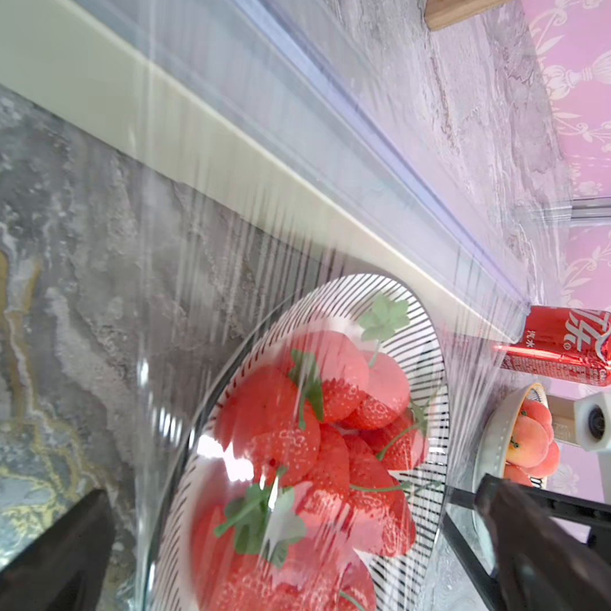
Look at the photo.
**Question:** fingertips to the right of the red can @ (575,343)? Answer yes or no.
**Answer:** No

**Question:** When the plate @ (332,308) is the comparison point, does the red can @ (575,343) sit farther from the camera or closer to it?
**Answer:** Farther

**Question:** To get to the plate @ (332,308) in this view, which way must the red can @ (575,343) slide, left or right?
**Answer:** Left

